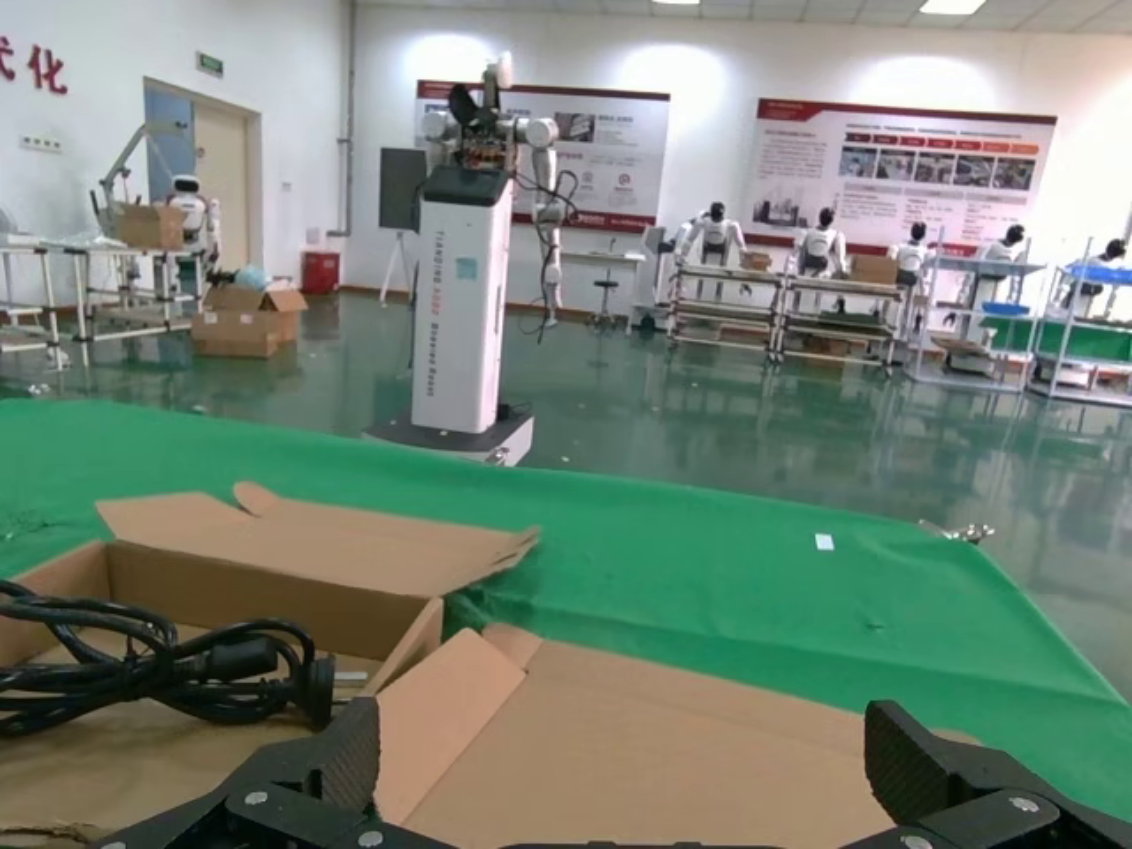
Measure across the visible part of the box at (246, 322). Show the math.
True span ≈ 71.8 cm
Opposite edges: (194, 320), (298, 324)
Span in the image = √((298 − 194)² + (324 − 320)²) = 104 px
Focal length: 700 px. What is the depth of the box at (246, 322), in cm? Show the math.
Distance from the camera = focal length × true span / span in the image = 700 × 71.8 / 104 = 483.3 cm
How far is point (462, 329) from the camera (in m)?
2.542
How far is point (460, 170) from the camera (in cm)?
253.0
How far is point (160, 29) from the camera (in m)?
5.216
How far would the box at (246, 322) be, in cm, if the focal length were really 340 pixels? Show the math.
Distance from the camera = focal length × true span / span in the image = 340 × 71.8 / 104 = 234.7 cm
